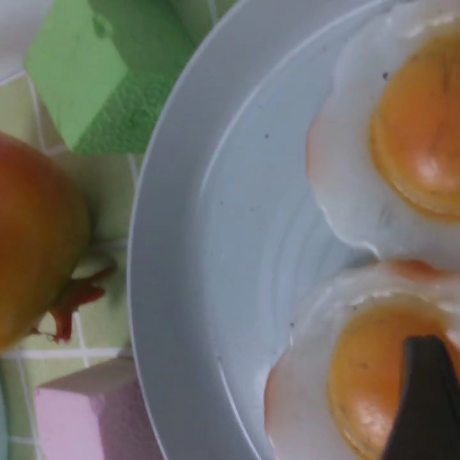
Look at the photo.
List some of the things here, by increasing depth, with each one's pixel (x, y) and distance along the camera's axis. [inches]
1. green foam block: [105, 72], 6.3 in
2. pink foam block: [98, 412], 7.1 in

